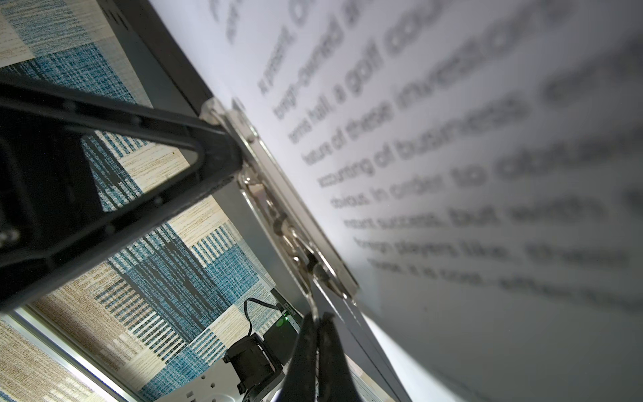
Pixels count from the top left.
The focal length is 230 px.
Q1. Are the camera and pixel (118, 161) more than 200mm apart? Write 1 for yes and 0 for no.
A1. 1

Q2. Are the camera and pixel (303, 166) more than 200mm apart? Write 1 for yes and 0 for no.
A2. 0

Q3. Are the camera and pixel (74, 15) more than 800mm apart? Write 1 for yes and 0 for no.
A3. 0

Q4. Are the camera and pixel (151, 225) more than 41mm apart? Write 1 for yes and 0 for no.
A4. 1

